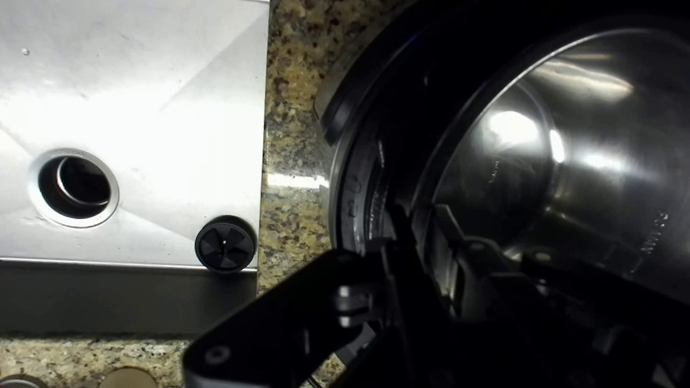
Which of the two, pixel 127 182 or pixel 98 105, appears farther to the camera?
pixel 127 182

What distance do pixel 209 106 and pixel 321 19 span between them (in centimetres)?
23.1

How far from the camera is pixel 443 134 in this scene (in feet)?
0.546

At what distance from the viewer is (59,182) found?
545 mm

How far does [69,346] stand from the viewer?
1.430ft

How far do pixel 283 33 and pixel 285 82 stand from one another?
0.042m

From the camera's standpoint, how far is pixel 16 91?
0.488 meters

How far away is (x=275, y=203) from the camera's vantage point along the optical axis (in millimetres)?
405

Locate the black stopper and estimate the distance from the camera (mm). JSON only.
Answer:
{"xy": [226, 243], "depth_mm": 563}

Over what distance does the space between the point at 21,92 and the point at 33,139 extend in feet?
0.196

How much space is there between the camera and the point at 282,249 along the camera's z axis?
1.389 feet

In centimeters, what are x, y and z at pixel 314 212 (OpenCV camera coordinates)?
(-3.5, 1.9, 41.2)

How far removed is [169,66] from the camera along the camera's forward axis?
49.4cm

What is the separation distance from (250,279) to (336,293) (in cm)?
49.9

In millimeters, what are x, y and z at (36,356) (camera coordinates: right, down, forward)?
(-341, 178, 435)

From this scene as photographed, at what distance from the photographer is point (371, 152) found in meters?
0.183

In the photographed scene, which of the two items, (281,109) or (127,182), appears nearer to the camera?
(281,109)

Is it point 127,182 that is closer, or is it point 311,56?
point 311,56
